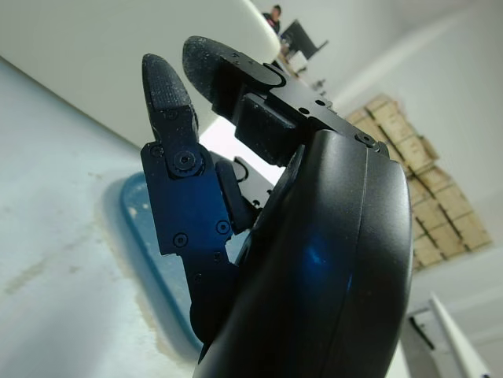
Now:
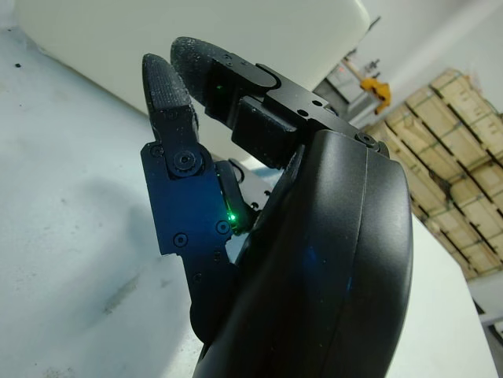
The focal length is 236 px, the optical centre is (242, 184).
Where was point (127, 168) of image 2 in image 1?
[45, 156]
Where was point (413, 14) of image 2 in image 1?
[355, 42]
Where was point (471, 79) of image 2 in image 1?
[398, 105]
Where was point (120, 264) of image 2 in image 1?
[27, 248]
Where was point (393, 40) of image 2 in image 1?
[338, 63]
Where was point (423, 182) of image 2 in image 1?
hidden
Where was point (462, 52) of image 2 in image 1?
[393, 80]
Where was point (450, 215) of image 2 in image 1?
hidden
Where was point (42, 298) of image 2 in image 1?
out of view
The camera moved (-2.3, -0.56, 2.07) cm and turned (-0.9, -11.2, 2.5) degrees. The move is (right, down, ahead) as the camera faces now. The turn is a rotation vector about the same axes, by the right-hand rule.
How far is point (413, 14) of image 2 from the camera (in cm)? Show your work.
Same point in image 1: (355, 42)
Lens distortion: small
Without the rotation = (355, 42) rotated by (0.9, 11.2, -2.5) degrees = (412, 12)
Disparity in y = 12 − 14 = -2 px, too small to triangulate
Depth by eye ≈ 301.4 cm
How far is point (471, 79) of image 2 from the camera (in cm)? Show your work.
Same point in image 1: (398, 105)
Lens distortion: too large to triangulate
Depth by eye ≈ 275.1 cm
